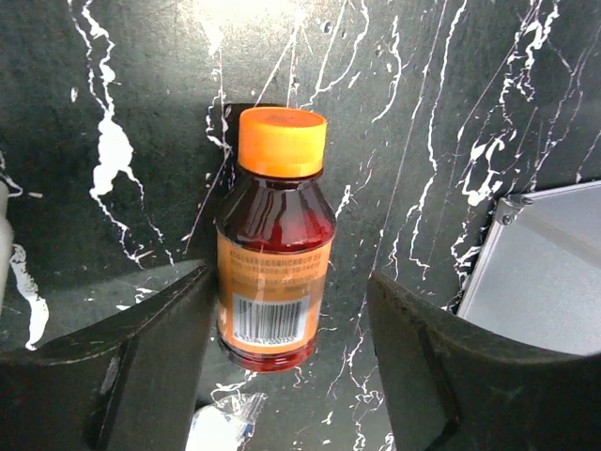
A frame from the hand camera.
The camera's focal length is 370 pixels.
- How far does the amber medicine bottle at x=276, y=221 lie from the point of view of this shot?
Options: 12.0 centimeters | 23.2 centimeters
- 12.0 centimeters
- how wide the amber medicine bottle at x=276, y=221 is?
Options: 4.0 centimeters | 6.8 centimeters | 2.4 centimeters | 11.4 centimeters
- 4.0 centimeters
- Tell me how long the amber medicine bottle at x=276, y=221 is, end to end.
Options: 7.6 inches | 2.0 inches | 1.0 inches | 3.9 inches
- 3.9 inches
